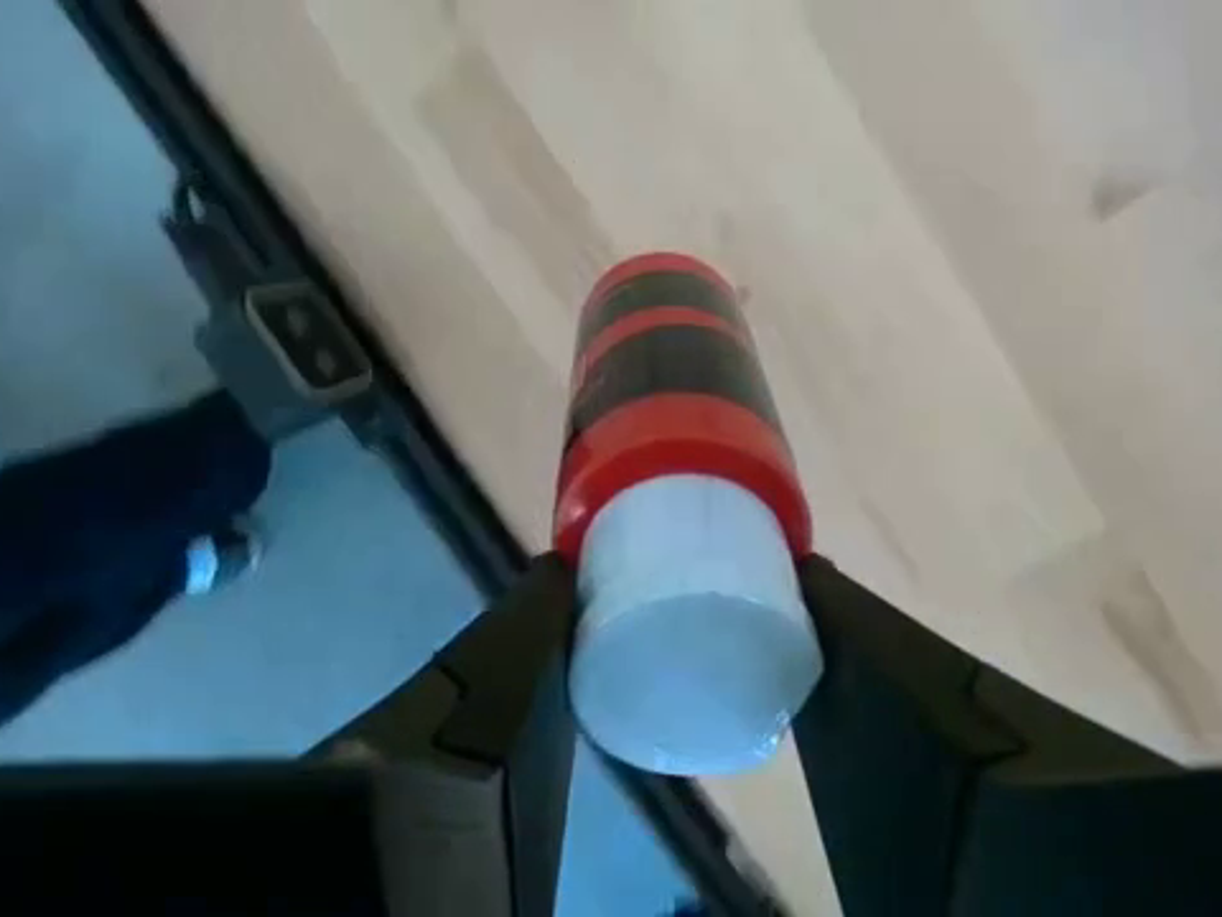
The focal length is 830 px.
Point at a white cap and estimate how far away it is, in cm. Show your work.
Location: (696, 666)
Edge pixels: (687, 772), (712, 478)
Size in the image = √((712 - 687)² + (772 - 478)²) = 295 px
Physical size ≈ 3.3 cm
Depth = focal length · physical size / size in the image = 830 · 3.3 / 295 = 9.3 cm
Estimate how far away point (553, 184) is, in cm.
30.1
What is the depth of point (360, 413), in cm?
31.5
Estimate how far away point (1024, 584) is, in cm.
30.6
